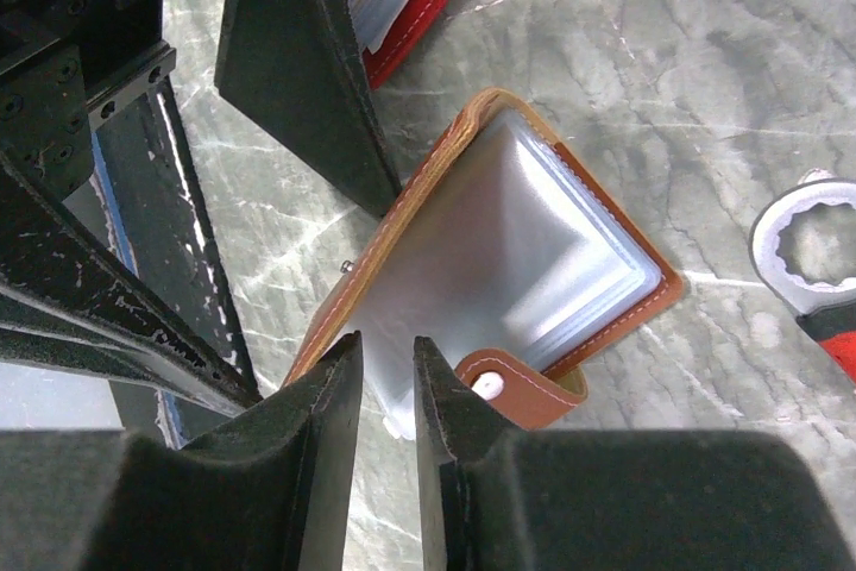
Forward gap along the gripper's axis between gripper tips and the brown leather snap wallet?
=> About 1.5 cm along the axis.
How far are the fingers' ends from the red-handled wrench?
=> It's 11.5 cm.
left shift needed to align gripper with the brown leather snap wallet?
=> no
